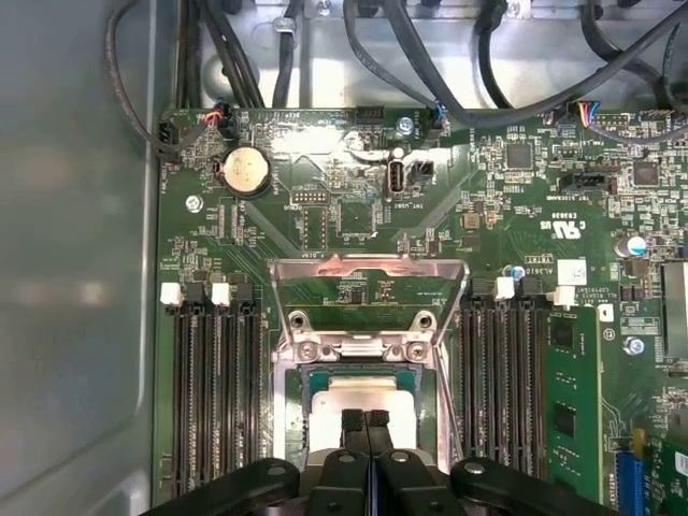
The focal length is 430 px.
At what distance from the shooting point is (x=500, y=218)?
0.19 m

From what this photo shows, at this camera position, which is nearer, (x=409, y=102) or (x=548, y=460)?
(x=548, y=460)

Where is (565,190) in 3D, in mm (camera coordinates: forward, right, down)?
(189, 100, -32)

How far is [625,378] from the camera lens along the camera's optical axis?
18.6 cm

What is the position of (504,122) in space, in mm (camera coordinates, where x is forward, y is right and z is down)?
(185, 71, -61)

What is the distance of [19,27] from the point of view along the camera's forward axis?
10.9cm

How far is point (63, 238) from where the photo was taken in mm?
129

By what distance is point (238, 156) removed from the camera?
0.609 feet

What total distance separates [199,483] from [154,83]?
176 millimetres

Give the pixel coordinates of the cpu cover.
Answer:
[366, 266]

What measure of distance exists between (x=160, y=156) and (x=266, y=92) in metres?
0.06

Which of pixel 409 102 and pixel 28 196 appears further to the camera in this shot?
pixel 409 102

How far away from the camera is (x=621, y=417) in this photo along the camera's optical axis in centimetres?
18.5

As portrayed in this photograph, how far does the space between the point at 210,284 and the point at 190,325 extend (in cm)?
1.9

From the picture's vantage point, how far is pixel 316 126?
0.19m

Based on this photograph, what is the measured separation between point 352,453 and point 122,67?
16.0 centimetres

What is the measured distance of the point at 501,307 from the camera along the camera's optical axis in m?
0.18
